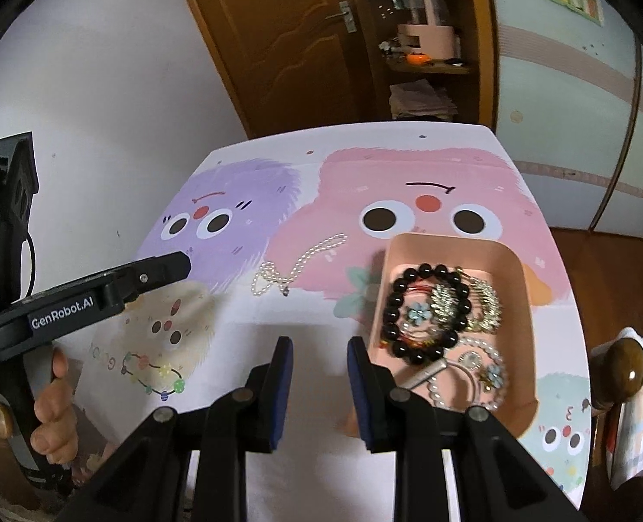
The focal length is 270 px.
Determine whether the tray seen at <521, 275> or the wooden door seen at <283, 50> is closer to the camera. Tell me briefly.
The tray, it seems.

Would you say the spot at pixel <168, 355> or the spot at pixel <472, 336> is farther from the camera? Tell me briefly.
the spot at pixel <168, 355>

How far into the scene is the spot at pixel <202, 75>, counting from the camera (centimeters)? Tell me briefly.
About 109.9 centimetres.

distance from camera to the spot at pixel <321, 223> (centimeters)? Tell me briefly.
I'd estimate 33.8 centimetres.

How much farther away does the spot at pixel <241, 60> sit than the spot at pixel <433, 229> (centimeters)? Tell me briefly.
The gap is 88.1 centimetres.

